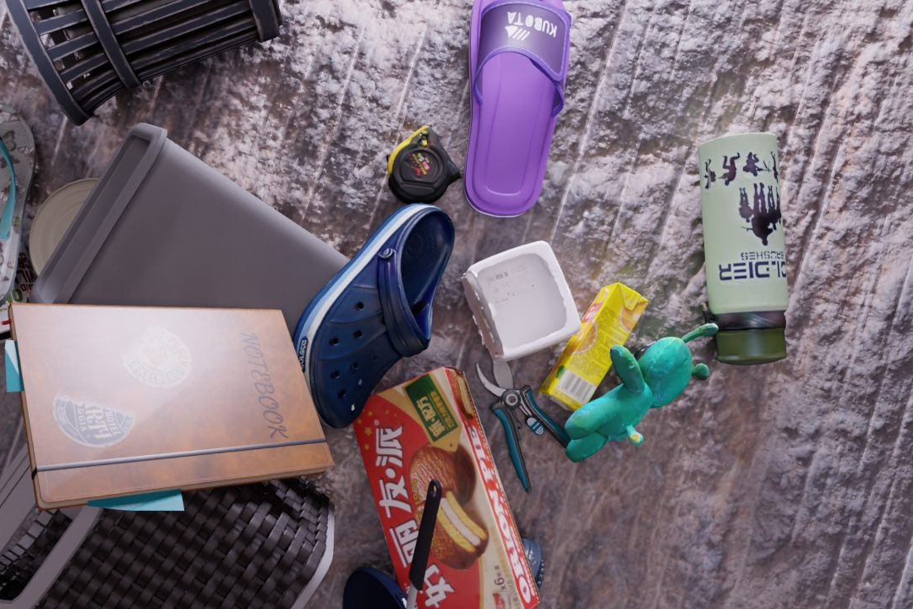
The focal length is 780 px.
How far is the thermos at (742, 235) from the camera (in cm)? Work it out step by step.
Edge pixels: (738, 134), (748, 364)
Physical span across the line of sight ~ 23.7 cm
Apparent span = sqrt((748 - 738)**2 + (364 - 134)**2) = 230 px
Distance from the camera = focal length * physical span / apparent span = 780 * 23.7 / 230 = 80.4 cm
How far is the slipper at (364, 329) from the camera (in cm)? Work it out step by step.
Edge pixels: (453, 228), (309, 387)
Physical span across the line of sight ~ 20.8 cm
Apparent span = sqrt((453 - 309)**2 + (387 - 228)**2) = 215 px
Distance from the camera = focal length * physical span / apparent span = 780 * 20.8 / 215 = 75.5 cm
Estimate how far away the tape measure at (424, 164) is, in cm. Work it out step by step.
Edge pixels: (391, 191), (446, 150)
Physical span across the line of sight ~ 7.2 cm
Apparent span = sqrt((446 - 391)**2 + (191 - 150)**2) = 69 px
Distance from the camera = focal length * physical span / apparent span = 780 * 7.2 / 69 = 81.4 cm
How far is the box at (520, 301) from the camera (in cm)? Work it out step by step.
Edge pixels: (501, 252), (540, 351)
Physical span across the line of sight ~ 10.4 cm
Apparent span = sqrt((540 - 501)**2 + (351 - 252)**2) = 106 px
Distance from the camera = focal length * physical span / apparent span = 780 * 10.4 / 106 = 76.5 cm
